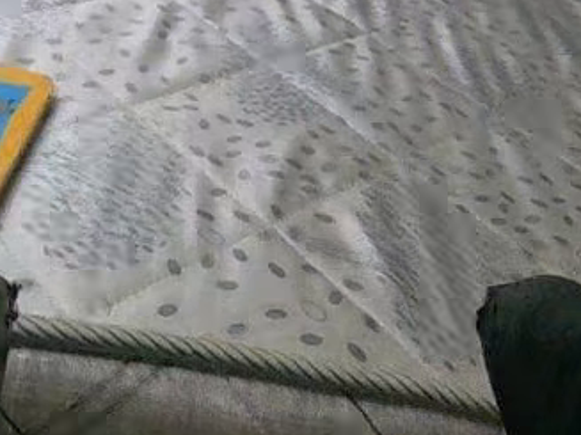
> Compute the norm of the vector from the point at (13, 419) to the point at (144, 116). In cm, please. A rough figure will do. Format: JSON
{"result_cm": 16}
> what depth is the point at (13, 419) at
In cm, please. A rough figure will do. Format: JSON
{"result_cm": 23}
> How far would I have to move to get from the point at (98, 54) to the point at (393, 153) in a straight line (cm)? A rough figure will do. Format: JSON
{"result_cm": 16}
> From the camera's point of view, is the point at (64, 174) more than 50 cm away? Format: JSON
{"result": false}
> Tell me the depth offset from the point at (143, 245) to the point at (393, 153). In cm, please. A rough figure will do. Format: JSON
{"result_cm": 10}
